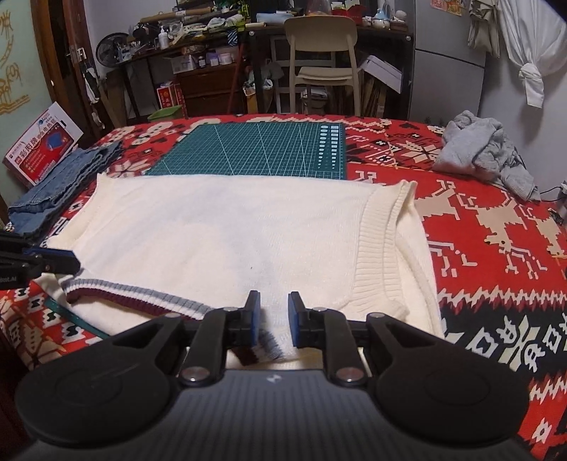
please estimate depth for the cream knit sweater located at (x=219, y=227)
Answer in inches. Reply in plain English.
The depth of the cream knit sweater located at (x=219, y=227) is 9.4 inches.

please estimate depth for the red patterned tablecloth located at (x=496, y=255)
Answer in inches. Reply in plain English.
The depth of the red patterned tablecloth located at (x=496, y=255) is 7.6 inches.

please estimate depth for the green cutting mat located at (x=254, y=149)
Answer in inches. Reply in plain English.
The depth of the green cutting mat located at (x=254, y=149) is 15.6 inches.

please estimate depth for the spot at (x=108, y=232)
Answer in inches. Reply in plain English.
The depth of the spot at (x=108, y=232) is 9.9 inches.

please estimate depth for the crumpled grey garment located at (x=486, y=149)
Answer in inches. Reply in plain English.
The depth of the crumpled grey garment located at (x=486, y=149) is 10.7 inches.

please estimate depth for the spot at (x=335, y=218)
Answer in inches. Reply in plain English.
The depth of the spot at (x=335, y=218) is 8.9 inches.

